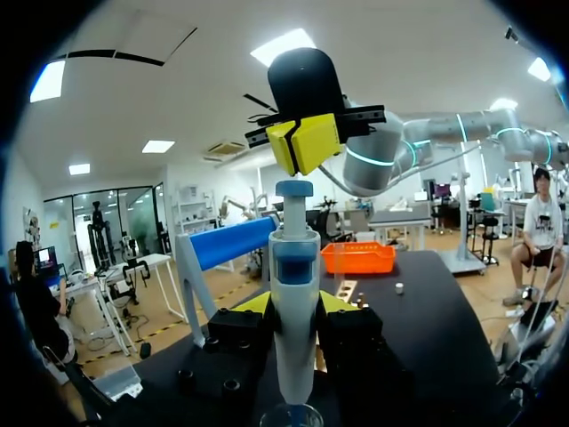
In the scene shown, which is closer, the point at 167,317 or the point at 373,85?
the point at 167,317

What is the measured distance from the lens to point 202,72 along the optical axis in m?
1.391

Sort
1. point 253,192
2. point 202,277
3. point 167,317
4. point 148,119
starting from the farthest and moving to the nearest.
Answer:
point 253,192
point 148,119
point 167,317
point 202,277

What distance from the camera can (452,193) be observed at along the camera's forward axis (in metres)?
3.834

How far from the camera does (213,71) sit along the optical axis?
143.9 centimetres

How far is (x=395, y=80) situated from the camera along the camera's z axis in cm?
180.9

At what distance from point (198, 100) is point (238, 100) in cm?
58.5

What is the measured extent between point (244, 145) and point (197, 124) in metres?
1.632

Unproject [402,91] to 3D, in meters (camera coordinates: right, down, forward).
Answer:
(1.708, -2.065, 2.061)

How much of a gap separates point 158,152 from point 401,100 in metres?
4.916

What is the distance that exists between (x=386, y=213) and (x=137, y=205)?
20.611 ft

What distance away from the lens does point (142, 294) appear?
2.200 meters

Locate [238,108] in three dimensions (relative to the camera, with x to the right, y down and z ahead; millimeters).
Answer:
(-843, -1762, 2436)

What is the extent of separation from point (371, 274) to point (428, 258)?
298mm

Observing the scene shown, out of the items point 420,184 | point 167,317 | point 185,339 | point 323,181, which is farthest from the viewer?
point 323,181

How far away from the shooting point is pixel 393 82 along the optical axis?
1.864 meters

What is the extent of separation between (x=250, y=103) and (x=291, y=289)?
2.977m

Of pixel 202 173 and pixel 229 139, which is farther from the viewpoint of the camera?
pixel 202 173

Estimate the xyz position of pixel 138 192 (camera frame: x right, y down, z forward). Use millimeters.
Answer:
(-4730, -914, 4264)

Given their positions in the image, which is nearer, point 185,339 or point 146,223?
point 185,339

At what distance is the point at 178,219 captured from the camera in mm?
4199

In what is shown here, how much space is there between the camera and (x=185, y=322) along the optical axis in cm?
156.3

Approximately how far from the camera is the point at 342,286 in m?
0.570
